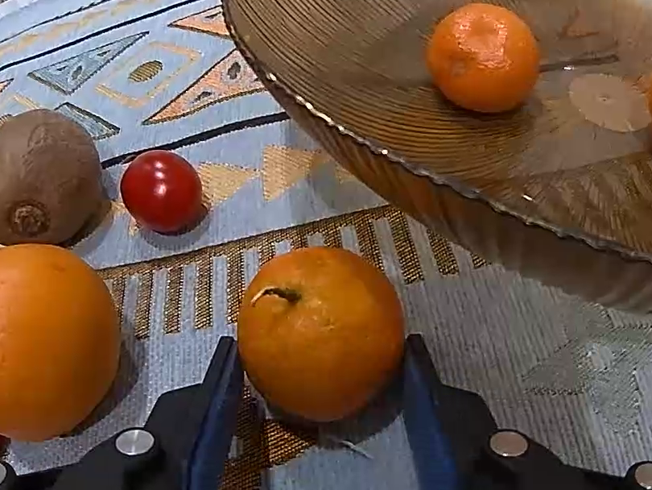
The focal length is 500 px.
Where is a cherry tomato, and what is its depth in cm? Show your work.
Position in the image: (159, 182)
Opposite edges: (152, 151), (170, 233)
Apparent span = √((170 - 152)² + (233 - 151)²) = 84 px
Real span ≈ 2.9 cm
Depth = focal length × real span / apparent span = 500 × 2.9 / 84 = 17.3 cm
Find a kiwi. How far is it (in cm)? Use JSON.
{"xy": [34, 186], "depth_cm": 15.2}
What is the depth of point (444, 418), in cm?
8.8
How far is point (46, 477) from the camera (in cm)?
6.9
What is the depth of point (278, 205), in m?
0.171
